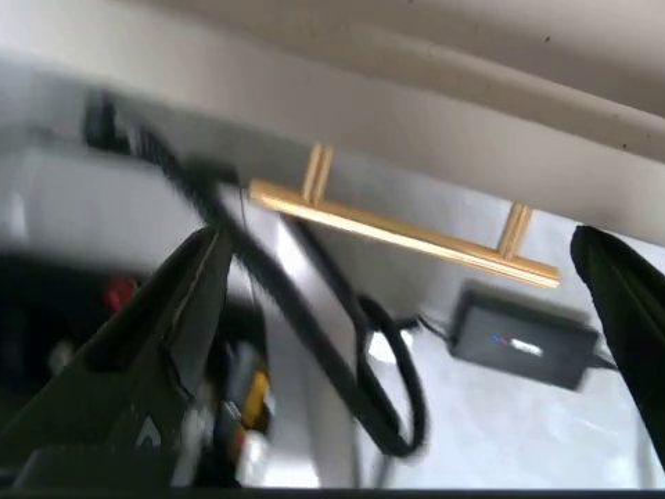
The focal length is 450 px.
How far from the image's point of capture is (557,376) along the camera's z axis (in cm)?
71.7

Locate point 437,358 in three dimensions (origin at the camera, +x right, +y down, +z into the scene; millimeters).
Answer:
(172, 179, 728)

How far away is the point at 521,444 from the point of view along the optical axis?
0.766 meters

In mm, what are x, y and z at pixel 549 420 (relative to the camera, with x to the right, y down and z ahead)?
(375, 296, 748)

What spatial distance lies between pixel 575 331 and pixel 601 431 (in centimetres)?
21.4

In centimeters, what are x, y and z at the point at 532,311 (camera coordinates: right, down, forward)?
(31.6, 9.8, 68.8)

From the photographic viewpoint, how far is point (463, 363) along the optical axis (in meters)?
0.729

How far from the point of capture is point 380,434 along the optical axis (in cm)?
46.6

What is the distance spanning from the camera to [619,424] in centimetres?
74.4

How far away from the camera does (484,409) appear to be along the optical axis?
74.8cm

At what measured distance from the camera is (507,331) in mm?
695

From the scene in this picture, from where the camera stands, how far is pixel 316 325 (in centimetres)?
44.1

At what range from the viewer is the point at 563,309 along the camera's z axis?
685mm

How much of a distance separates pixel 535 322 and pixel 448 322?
136 mm
